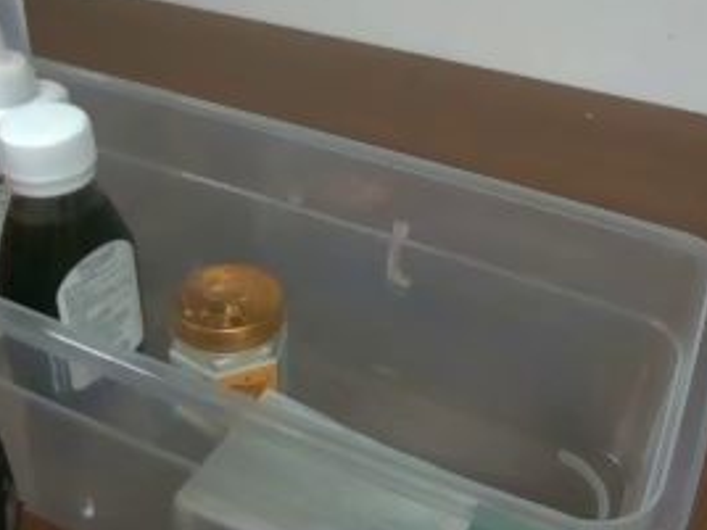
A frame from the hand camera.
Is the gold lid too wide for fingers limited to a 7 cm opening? Nope.
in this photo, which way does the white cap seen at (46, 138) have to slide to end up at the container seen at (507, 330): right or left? Right.
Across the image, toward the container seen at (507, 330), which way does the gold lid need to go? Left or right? Right.
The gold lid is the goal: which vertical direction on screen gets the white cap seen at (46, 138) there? Down.
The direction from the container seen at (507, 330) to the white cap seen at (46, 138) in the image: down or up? Up.
